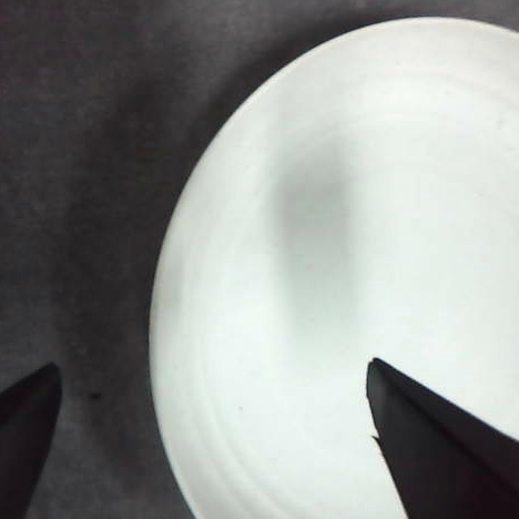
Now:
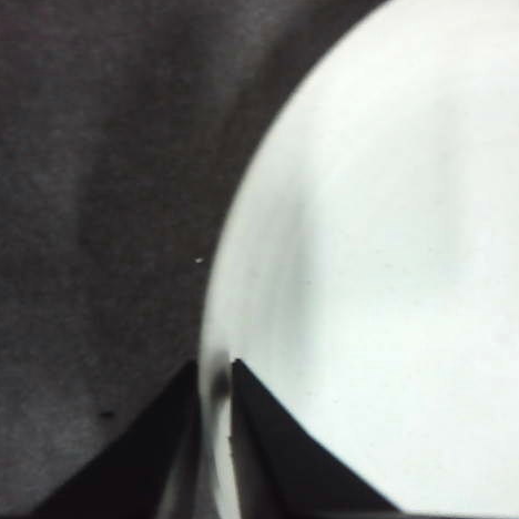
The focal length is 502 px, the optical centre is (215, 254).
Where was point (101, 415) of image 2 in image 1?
[91, 396]
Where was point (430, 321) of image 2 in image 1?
[356, 311]
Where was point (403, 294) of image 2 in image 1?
[332, 290]
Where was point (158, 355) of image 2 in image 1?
[135, 345]
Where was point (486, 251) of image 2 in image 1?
[397, 253]
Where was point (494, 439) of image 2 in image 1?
hidden
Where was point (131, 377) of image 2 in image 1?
[114, 364]
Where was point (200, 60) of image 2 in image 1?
[160, 114]
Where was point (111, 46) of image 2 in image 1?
[91, 106]
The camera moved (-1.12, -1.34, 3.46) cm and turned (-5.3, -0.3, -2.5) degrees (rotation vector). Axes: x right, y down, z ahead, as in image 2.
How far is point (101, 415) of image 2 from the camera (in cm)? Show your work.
In image 1: (91, 396)
Lens distortion: small
Without the rotation = (91, 396) rotated by (5.3, 0.3, 2.5) degrees = (91, 342)
Shift in y = 342 − 415 = -73 px
Pixels from centre = 342 − 254 = 88 px
Depth = (focal length × move down − pixels from centre × move ahead) ÷ shift = (502 × (-1.34) − 88 × 3.46) ÷ (-73) = (-672.68 − 304.48) ÷ (-73) = -977.16 ÷ (-73) = 13.4 cm
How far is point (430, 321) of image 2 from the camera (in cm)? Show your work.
In image 1: (356, 311)
Lens distortion: small
Without the rotation = (356, 311) rotated by (5.3, 0.3, 2.5) degrees = (356, 270)
Shift in x = 356 − 430 = -74 px
Pixels from centre = 356 − 215 = 141 px
Depth = (focal length × move right − pixels from centre × move ahead) ÷ shift = (502 × (-1.12) − 141 × 3.46) ÷ (-74) = (-562.24 − 487.86) ÷ (-74) = -1050.1 ÷ (-74) = 14.2 cm
